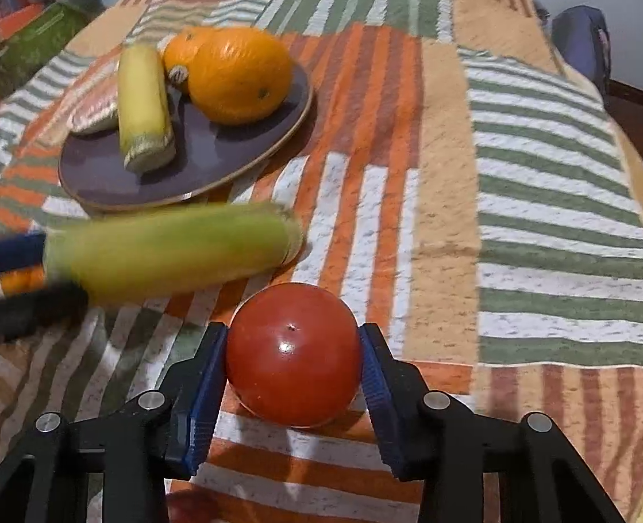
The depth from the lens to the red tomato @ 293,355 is 9.8 centimetres.
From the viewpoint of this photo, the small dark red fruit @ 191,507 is 10.8 centimetres away.
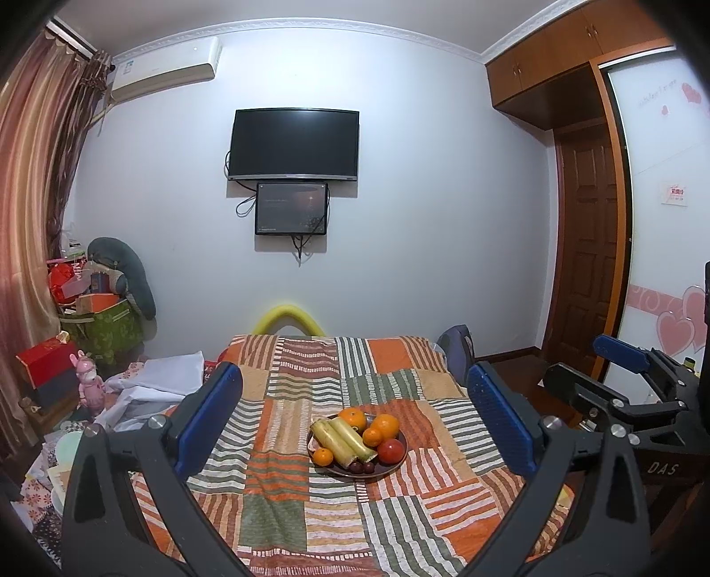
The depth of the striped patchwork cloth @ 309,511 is 30.0 centimetres.
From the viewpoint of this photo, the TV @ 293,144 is 132.1 centimetres away.
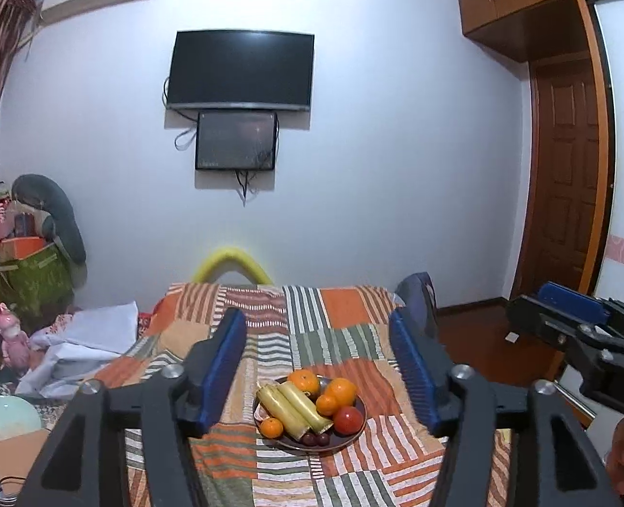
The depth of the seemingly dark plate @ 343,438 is 40.4 centimetres.
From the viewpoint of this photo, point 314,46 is 130.7 centimetres away.
